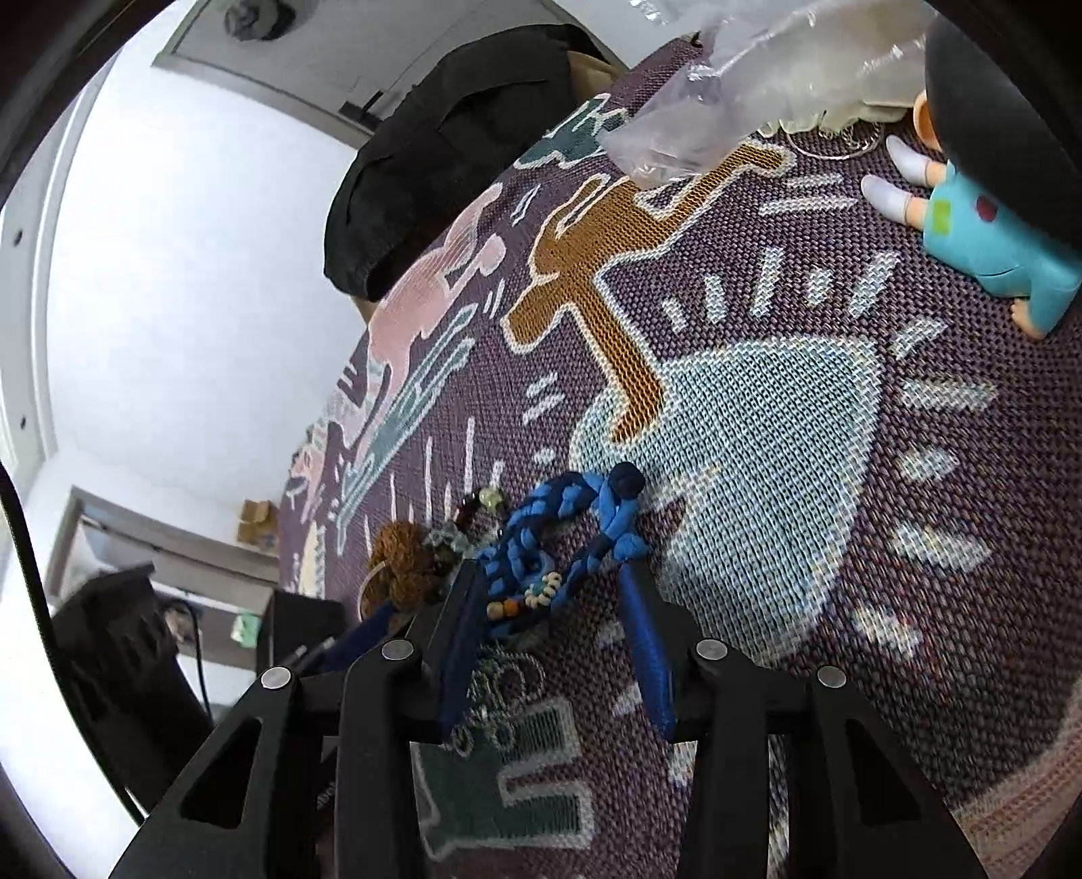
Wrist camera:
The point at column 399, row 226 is 4.3 centimeters above the tabletop.
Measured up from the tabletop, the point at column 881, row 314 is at 0.0 centimeters.
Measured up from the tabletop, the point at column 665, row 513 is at 0.0 centimeters.
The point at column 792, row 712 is 2.4 centimeters above the tabletop.
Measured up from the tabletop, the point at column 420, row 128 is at 10.4 centimeters.
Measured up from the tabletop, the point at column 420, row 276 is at 1.8 centimeters.
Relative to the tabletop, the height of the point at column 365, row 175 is 12.6 centimeters.
